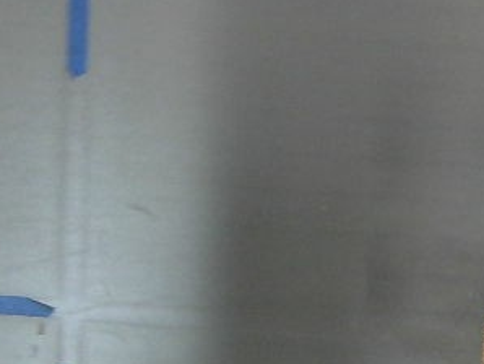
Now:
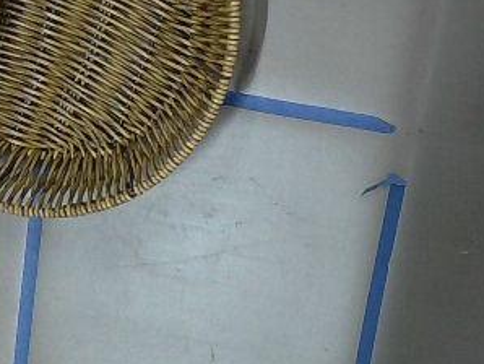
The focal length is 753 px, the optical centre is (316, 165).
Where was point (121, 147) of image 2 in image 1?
out of view
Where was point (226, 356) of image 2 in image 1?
out of view
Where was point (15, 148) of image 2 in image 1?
out of view
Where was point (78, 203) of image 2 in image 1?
out of view
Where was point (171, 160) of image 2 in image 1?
out of view
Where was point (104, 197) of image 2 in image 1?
out of view
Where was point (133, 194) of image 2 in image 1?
out of view
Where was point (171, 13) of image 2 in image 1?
out of view
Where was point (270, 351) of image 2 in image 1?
out of view
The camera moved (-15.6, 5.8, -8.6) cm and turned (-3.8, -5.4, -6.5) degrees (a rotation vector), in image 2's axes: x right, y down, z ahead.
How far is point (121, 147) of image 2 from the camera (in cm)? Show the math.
Match in image 1: out of view, so can't triangulate
Depth ≈ 49.3 cm
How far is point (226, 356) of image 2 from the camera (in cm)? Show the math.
Match in image 1: out of view, so can't triangulate
Depth ≈ 52.3 cm
